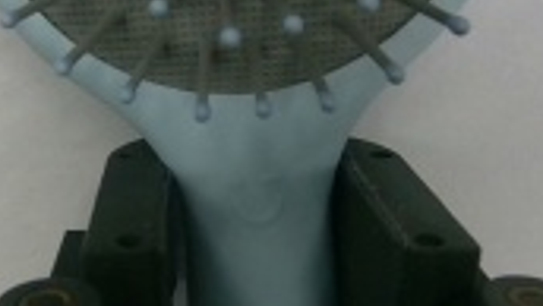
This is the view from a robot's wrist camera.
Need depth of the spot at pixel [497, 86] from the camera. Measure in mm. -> 111mm
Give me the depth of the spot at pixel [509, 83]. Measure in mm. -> 112mm
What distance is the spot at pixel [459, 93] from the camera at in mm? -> 111mm
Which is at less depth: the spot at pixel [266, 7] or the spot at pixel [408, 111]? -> the spot at pixel [266, 7]
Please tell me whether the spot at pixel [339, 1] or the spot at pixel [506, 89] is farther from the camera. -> the spot at pixel [506, 89]
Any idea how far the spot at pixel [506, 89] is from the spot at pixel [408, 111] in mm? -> 16mm
